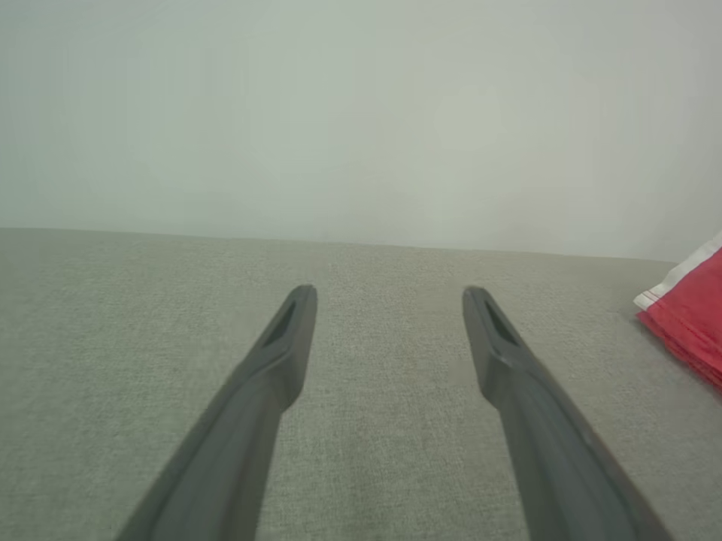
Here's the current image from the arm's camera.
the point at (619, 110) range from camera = 56.6cm
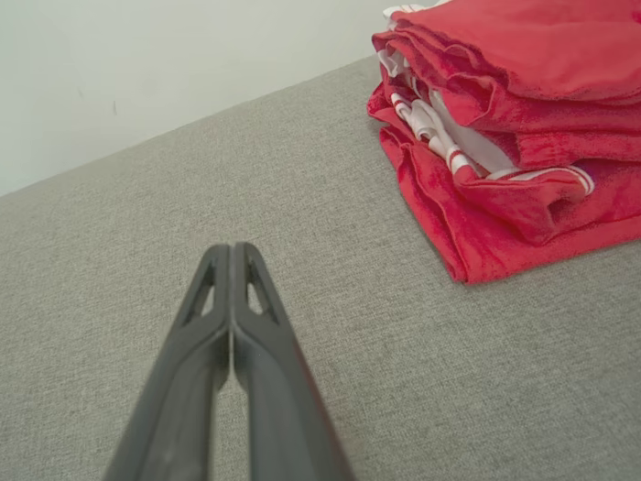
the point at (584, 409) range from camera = 17.1cm
